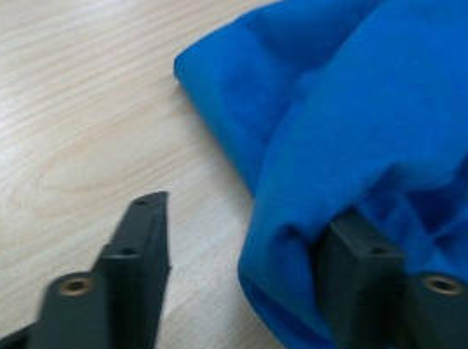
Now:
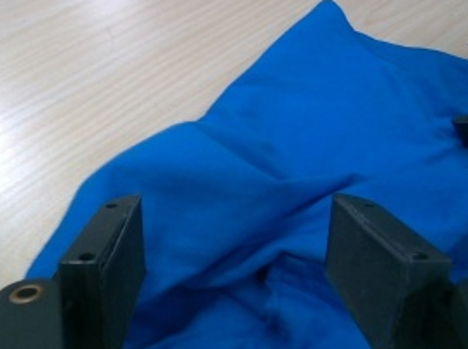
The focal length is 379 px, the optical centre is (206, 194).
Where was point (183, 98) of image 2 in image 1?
hidden
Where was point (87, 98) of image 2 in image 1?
[99, 31]
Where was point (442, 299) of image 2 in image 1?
on the gripper
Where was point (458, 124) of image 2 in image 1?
moved
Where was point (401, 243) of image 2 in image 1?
on the gripper
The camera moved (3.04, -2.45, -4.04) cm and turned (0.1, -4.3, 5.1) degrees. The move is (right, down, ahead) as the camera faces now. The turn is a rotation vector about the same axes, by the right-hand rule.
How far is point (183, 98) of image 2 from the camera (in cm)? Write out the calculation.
Same point in image 1: hidden, so can't triangulate
Estimated depth ≈ 27.5 cm
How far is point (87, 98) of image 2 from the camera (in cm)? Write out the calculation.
Same point in image 1: (99, 31)
Lens distortion: small
Without the rotation = (99, 31) rotated by (-0.1, 4.3, -5.1) degrees = (116, 44)
Shift in y = 44 - 98 = -54 px
Pixels from centre = 44 - 194 = -150 px
Depth = (focal length × move down - pixels from centre × move ahead) / shift = (379 × (-2.45) - (-150) × (-4.04)) / (-54) = (-928.55 - 606) / (-54) = -1534.55 / (-54) = 28.4 cm
